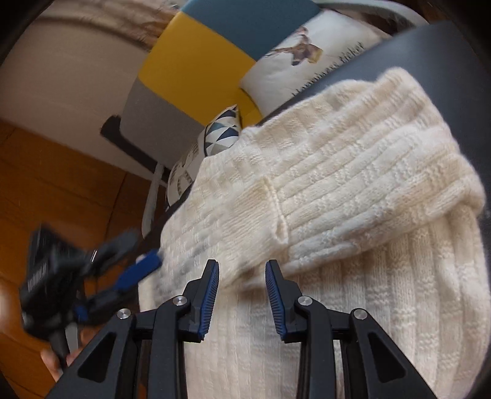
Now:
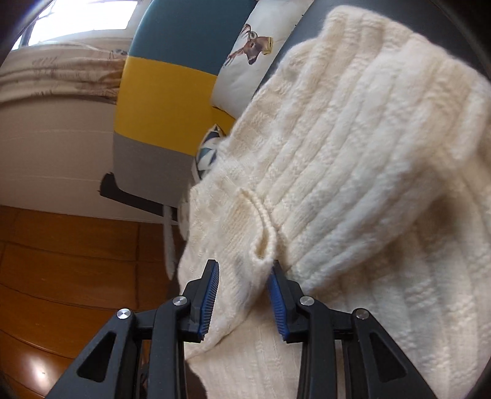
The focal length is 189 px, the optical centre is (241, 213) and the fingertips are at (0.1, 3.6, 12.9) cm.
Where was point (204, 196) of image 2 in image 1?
[215, 168]
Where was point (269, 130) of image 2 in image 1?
[300, 137]
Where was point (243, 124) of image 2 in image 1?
[277, 122]
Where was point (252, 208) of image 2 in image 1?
[268, 194]
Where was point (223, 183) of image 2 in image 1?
[240, 163]
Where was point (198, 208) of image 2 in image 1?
[206, 177]
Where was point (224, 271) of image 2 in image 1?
[224, 238]
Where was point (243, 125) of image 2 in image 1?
[277, 123]
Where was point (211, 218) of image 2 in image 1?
[216, 189]
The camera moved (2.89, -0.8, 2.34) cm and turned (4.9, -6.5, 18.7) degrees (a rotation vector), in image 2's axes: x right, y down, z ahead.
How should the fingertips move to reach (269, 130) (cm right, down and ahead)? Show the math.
In image 1: (300, 137)
Lens distortion: small
Without the rotation = (300, 137) rotated by (-4.9, 6.5, -18.7) degrees = (296, 135)
Shift in x = 296 - 269 = 27 px
Pixels from centre = 296 - 241 = 55 px
Depth = (focal length * move right - pixels from centre * move ahead) / shift = (189 * 2.89 - 55 * 2.34) / 27 = (546.21 - 128.7) / 27 = 417.51 / 27 = 15.5 cm
Right of the camera ~ 2.5 cm
Down from the camera ~ -7.4 cm
From the fingertips = (right, down, depth) - fingertips = (2.5, -7.4, 15.5) - (0.1, 3.6, 12.9) = (2.4, -11.0, 2.6) cm
Between the fingers? no
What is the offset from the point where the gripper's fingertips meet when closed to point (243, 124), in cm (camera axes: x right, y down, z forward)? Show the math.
In image 1: (277, 122)
Lens distortion: small
Without the rotation = (277, 122) rotated by (-4.9, 6.5, -18.7) degrees = (269, 130)
Shift in x = 269 - 243 = 26 px
Pixels from centre = 269 - 241 = 28 px
Depth = (focal length * move right - pixels from centre * move ahead) / shift = (189 * 2.89 - 28 * 2.34) / 26 = (546.21 - 65.52) / 26 = 480.69 / 26 = 18.5 cm
Right of the camera ~ 0.2 cm
Down from the camera ~ -9.5 cm
From the fingertips = (right, down, depth) - fingertips = (0.2, -9.5, 18.5) - (0.1, 3.6, 12.9) = (0.1, -13.1, 5.6) cm
Between the fingers? no
